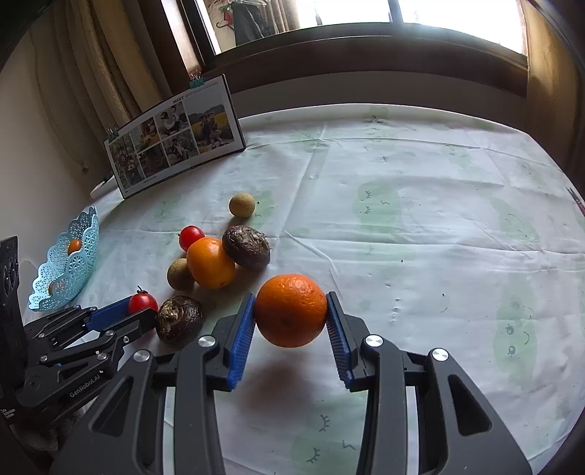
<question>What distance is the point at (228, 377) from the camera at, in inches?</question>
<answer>Roughly 2.4in.</answer>
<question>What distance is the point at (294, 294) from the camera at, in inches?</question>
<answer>Roughly 4.0in.</answer>
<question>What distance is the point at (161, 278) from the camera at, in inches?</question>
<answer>Roughly 7.7in.</answer>
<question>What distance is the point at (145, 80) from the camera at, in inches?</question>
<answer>Roughly 21.3in.</answer>
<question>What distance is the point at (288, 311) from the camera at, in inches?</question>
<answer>Roughly 3.9in.</answer>
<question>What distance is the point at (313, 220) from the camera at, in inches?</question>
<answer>Roughly 7.8in.</answer>
